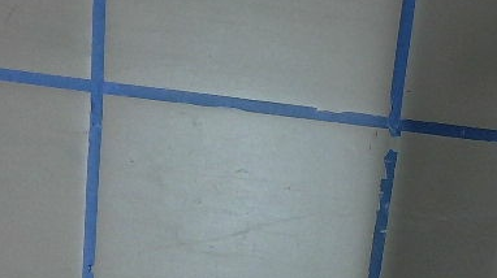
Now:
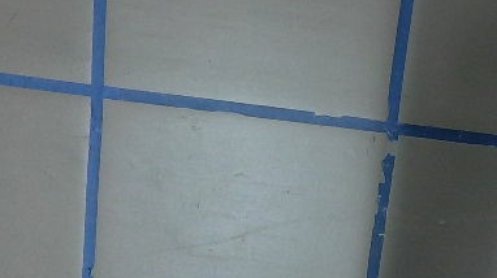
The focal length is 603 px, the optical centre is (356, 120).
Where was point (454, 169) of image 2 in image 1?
[457, 165]
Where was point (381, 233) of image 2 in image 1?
[383, 229]
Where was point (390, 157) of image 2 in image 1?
[393, 153]
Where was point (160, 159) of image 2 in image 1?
[160, 155]
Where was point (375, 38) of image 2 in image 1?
[377, 33]
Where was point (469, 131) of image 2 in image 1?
[472, 127]
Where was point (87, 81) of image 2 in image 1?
[87, 76]
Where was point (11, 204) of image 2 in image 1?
[10, 200]
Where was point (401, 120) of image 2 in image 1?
[403, 116]
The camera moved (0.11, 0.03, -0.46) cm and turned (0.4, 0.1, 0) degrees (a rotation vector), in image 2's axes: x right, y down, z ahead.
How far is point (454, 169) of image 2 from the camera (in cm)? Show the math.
Match in image 1: (457, 165)
Lens distortion: small
Corrected for the turn = (457, 165) rotated by (-0.4, -0.1, 0) degrees = (456, 169)
Disparity in x = 456 - 454 = 2 px, too small to triangulate
Depth ~ 49.4 cm
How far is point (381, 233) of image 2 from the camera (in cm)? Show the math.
Match in image 1: (383, 229)
Lens distortion: small
Corrected for the turn = (383, 229) rotated by (-0.4, -0.1, 0) degrees = (382, 233)
Disparity in x = 382 - 381 = 1 px, too small to triangulate
Depth ~ 50.6 cm
